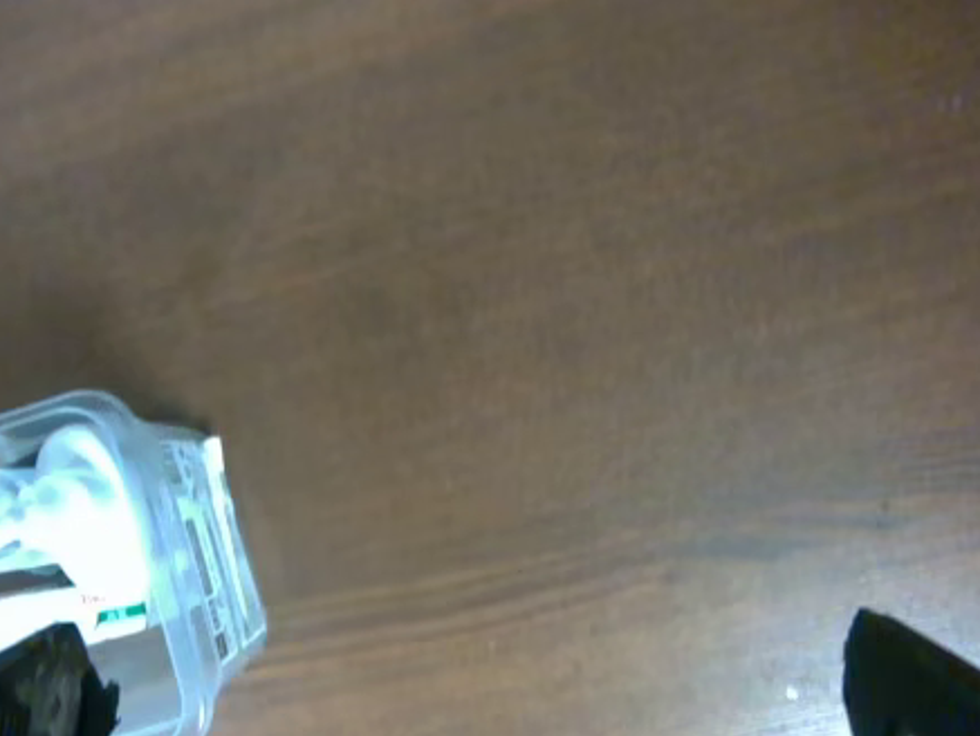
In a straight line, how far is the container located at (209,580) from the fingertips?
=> About 203 millimetres.
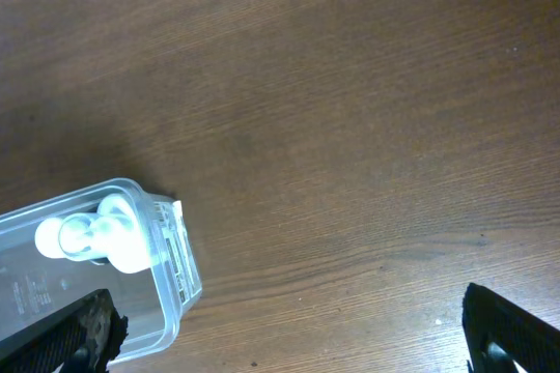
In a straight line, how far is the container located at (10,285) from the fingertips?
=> About 408 millimetres.
